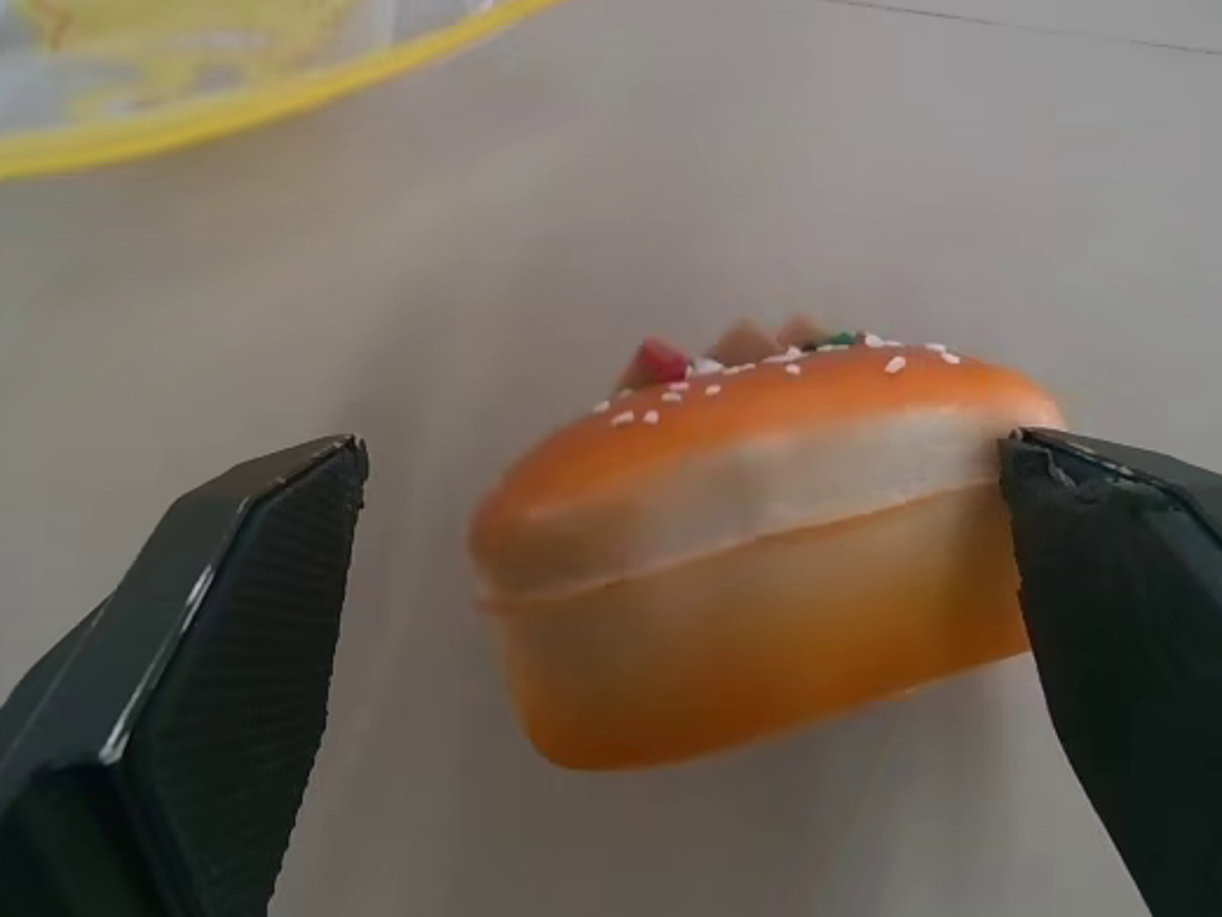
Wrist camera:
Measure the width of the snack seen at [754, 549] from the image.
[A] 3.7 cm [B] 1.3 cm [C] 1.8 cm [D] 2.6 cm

[A]

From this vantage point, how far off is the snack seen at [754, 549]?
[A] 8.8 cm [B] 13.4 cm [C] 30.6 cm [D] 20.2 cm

[A]

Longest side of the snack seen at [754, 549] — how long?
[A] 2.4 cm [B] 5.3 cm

[B]

